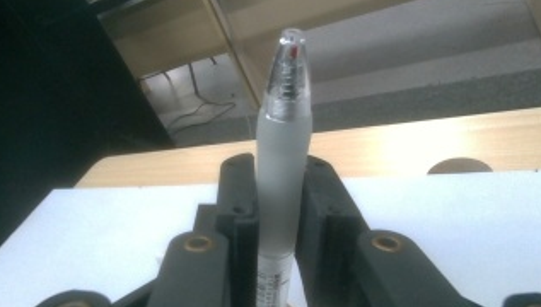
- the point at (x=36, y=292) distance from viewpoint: 0.37 m
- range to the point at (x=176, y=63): 1.83 m
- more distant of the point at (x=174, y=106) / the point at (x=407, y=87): the point at (x=174, y=106)
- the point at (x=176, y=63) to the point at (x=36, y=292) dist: 1.59 m
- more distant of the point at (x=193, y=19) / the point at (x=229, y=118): the point at (x=229, y=118)
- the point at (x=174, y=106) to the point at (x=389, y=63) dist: 1.27 m
